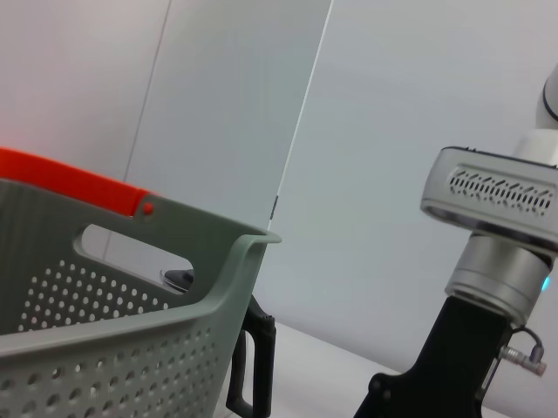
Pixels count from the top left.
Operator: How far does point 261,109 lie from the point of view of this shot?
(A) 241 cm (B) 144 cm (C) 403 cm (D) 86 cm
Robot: (D)
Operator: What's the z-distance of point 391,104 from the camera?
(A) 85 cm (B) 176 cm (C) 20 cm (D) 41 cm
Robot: (A)
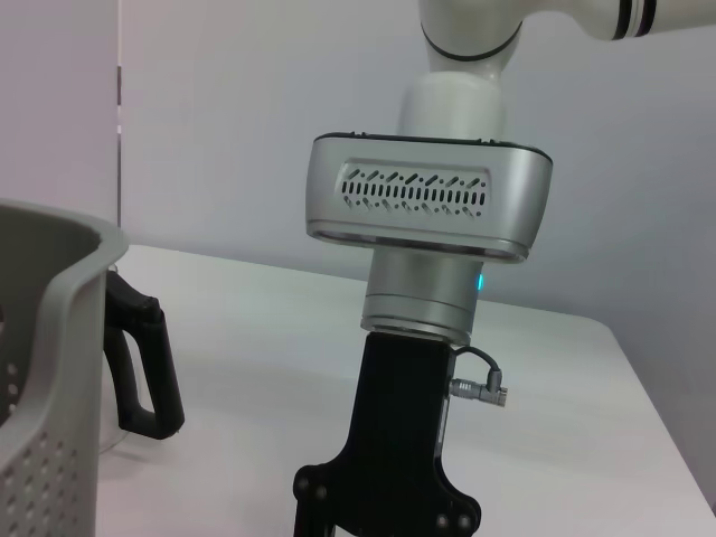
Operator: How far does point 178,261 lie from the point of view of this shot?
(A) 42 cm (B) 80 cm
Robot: (B)
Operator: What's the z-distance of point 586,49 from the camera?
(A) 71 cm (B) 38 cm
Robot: (A)
